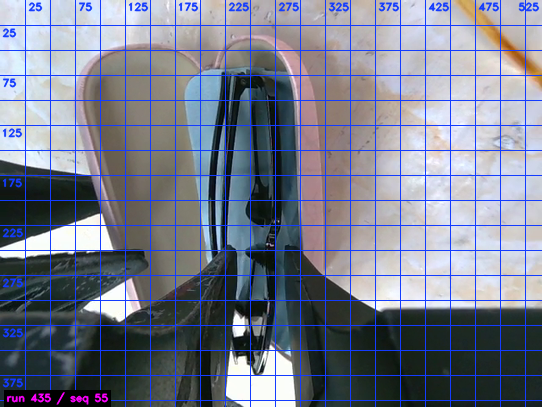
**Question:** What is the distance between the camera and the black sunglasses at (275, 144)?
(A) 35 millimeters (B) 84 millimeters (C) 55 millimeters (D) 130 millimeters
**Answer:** D

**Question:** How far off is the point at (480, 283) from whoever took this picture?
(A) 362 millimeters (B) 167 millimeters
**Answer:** B

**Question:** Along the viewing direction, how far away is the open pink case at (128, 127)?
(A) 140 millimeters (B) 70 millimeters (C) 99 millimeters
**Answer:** A

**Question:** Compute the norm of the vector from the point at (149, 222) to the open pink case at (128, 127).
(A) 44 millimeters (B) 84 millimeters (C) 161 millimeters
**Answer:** A

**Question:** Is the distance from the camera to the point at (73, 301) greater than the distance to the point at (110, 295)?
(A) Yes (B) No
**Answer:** B

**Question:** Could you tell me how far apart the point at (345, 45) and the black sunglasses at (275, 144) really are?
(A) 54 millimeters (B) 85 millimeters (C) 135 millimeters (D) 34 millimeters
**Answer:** A

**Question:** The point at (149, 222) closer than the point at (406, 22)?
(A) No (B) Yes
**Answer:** A

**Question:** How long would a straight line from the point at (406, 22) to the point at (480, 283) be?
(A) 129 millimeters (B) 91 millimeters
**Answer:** A

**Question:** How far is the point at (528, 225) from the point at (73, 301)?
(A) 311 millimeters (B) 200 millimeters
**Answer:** B

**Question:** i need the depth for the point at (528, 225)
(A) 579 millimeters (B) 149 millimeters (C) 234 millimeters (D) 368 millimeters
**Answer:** B

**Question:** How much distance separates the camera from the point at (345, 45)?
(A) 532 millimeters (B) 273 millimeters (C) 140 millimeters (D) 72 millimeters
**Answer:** C

